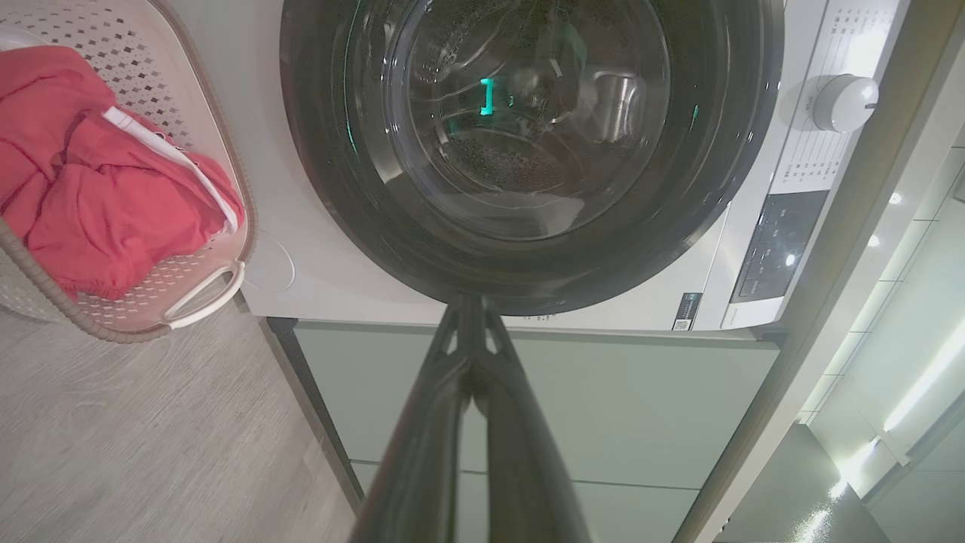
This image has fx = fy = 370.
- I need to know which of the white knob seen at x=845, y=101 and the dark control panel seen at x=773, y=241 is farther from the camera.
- the dark control panel
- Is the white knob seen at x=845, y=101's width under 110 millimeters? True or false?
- true
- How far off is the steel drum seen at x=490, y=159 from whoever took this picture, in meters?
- 0.471 meters
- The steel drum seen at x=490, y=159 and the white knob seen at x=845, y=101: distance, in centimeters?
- 37.9 centimeters
